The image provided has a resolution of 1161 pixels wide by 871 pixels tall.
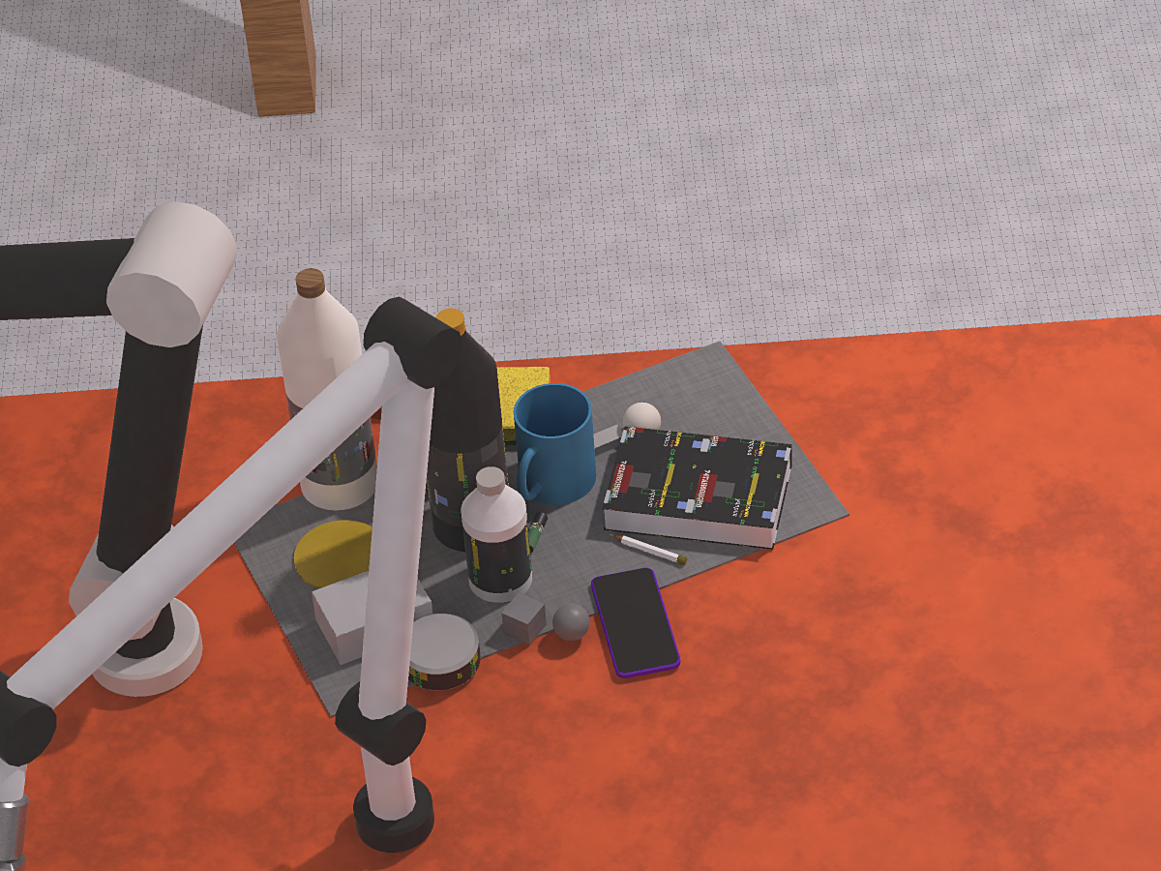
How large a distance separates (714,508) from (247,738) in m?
0.568

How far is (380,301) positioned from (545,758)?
5.868 ft

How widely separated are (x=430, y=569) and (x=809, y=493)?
16.89 inches

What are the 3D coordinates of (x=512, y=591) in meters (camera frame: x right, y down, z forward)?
(-0.074, 0.168, 3.592)

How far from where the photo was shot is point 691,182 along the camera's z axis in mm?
5291

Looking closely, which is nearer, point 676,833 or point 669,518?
point 676,833

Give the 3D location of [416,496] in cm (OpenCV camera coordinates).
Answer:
(-15.3, 5.7, 310.1)

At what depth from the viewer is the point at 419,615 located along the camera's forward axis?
355.1 centimetres

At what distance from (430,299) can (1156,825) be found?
80.61 inches

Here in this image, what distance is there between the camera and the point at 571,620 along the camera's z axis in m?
3.529

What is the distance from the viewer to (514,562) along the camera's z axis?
3.563 m

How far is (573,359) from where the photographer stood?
3.865 metres

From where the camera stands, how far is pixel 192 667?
3546mm

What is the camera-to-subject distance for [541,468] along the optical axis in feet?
12.013

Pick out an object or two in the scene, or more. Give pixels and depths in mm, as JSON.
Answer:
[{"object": "phone", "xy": [635, 622], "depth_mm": 3559}, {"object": "book", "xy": [698, 487], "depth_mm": 3659}]

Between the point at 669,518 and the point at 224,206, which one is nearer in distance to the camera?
the point at 669,518

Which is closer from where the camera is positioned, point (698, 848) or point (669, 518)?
point (698, 848)

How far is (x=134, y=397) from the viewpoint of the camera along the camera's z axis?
3.229 metres
